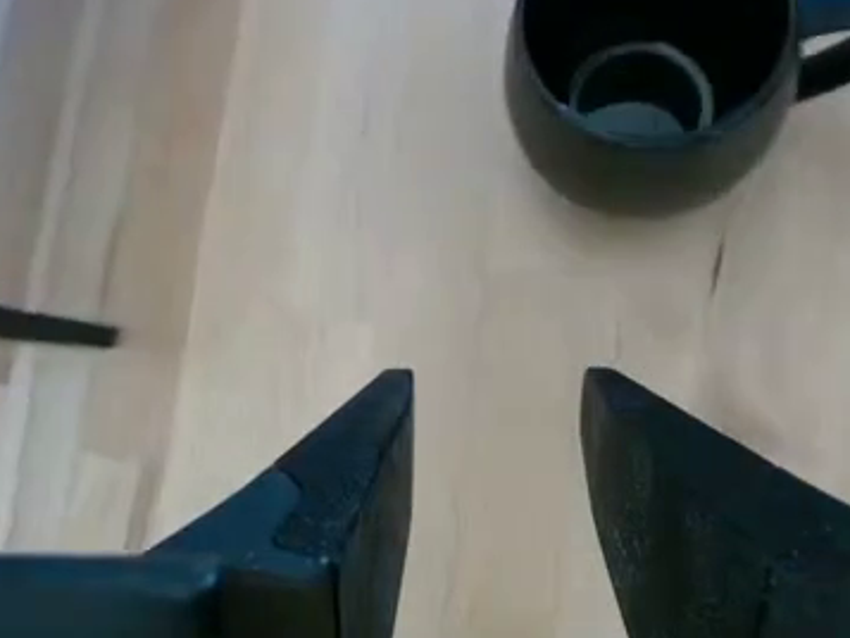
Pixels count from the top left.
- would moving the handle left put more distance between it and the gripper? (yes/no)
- no
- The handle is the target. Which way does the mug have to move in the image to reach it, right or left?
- right
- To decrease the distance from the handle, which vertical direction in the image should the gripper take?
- up
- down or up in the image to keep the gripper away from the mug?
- down
